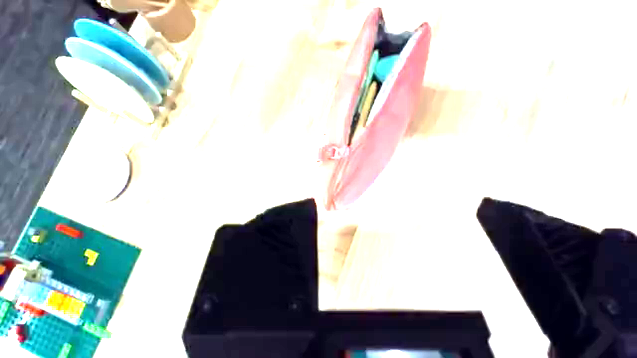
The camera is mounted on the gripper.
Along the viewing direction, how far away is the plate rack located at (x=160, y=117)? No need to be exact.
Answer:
48 centimeters.
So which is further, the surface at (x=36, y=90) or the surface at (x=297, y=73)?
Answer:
The surface at (x=36, y=90).
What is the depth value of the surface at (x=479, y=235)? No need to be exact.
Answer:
42 centimeters.
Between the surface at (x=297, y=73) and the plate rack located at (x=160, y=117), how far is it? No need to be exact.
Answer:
19 centimeters.
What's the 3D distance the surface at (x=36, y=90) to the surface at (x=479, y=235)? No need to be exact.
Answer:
181 centimeters.
